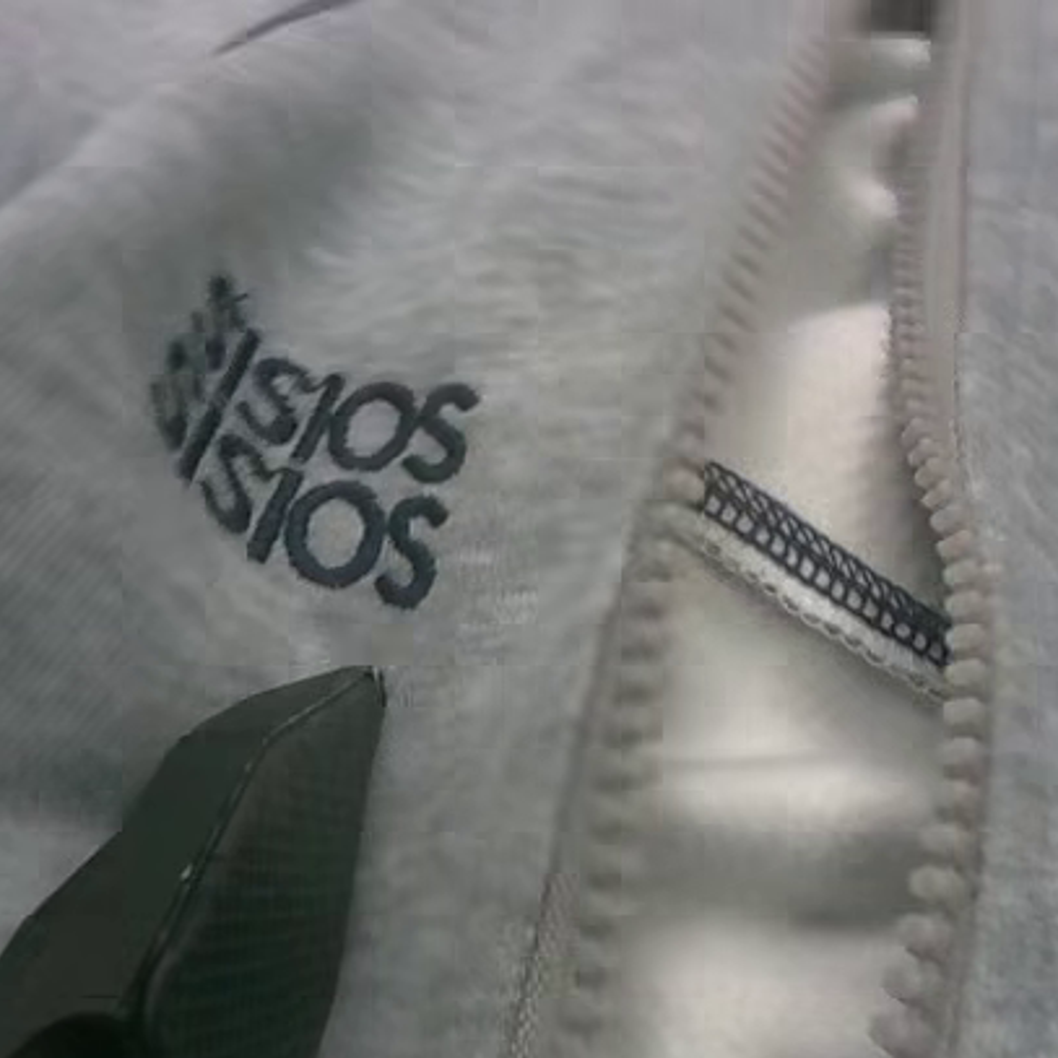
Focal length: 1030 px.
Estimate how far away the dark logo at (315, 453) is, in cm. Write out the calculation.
True size ≈ 3.2 cm
Opposite edges: (155, 382), (447, 512)
Size in the image = √((447 - 155)² + (512 - 382)²) = 320 px
Distance = focal length × true size / size in the image = 1030 × 3.2 / 320 = 10.3 cm
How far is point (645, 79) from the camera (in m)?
0.135
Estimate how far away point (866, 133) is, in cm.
13.7
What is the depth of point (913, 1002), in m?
0.085
